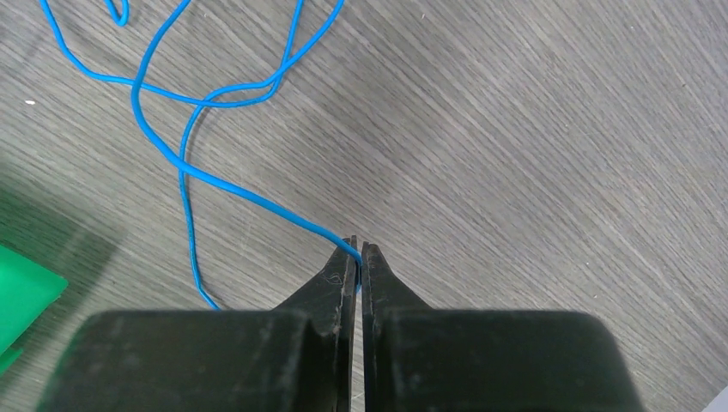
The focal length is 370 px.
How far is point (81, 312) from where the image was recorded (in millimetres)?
158

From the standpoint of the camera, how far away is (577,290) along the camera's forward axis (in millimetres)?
211

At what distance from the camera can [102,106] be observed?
139 mm

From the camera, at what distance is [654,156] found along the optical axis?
19.7 centimetres

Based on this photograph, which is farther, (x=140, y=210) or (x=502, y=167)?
(x=502, y=167)

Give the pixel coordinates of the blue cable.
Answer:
(185, 163)

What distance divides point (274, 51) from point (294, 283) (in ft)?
0.332

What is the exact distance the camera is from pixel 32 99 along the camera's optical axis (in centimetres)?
13.4

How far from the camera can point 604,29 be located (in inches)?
6.74

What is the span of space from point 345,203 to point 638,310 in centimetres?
19.6

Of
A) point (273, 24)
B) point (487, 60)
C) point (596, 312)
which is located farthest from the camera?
point (596, 312)

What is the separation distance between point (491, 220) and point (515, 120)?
49 millimetres

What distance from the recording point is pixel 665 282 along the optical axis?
224 mm

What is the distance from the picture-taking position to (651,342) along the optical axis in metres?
0.236

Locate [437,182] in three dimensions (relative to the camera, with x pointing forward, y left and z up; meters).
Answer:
(0.175, -0.034, 0.012)

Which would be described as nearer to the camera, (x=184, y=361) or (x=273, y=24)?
(x=184, y=361)

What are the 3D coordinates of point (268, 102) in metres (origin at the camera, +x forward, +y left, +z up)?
(0.150, 0.040, 0.043)

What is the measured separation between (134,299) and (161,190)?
52mm
